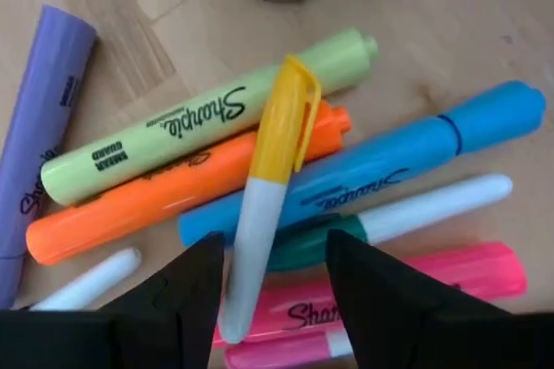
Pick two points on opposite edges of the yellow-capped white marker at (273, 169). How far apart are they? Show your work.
Real size ≈ 8.5 cm
Opposite edges: (227, 341), (302, 67)
Size in pixels = √((302 - 227)² + (341 - 67)²) = 284 px
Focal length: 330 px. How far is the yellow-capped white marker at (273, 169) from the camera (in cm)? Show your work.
Distance = focal length · real size / size in pixels = 330 · 8.5 / 284 = 9.9 cm
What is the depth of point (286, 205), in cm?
10.6
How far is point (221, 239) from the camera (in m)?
0.098
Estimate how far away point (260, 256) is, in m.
0.097
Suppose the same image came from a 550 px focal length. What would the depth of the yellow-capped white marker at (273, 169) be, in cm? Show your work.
Distance = focal length · real size / size in pixels = 550 · 8.5 / 284 = 16.5 cm
